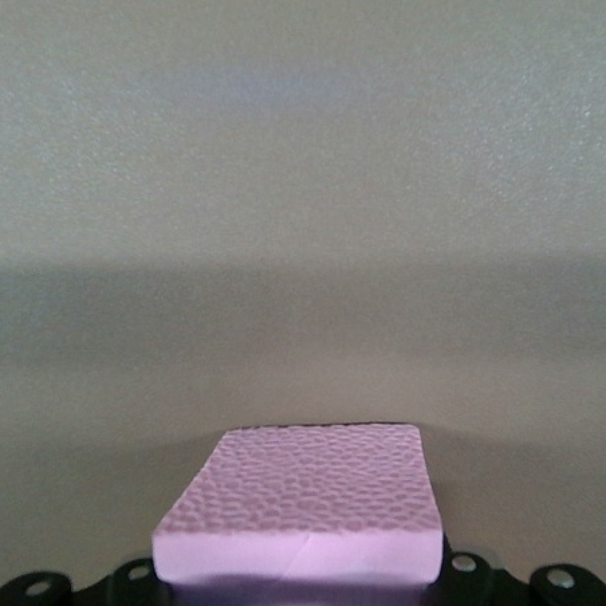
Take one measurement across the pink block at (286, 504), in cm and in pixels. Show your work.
Physical span ≈ 5.6 cm
Endpoints: (174, 504), (435, 504)
Apparent span = 435 - 174 = 261 px
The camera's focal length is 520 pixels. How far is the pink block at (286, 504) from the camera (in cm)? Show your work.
Depth = focal length * physical span / apparent span = 520 * 5.6 / 261 = 11.2 cm
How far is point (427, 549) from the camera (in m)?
0.101
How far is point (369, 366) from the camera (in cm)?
15.9
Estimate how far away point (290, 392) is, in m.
0.160
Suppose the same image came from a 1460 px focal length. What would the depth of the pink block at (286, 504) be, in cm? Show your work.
Depth = focal length * physical span / apparent span = 1460 * 5.6 / 261 = 31.3 cm
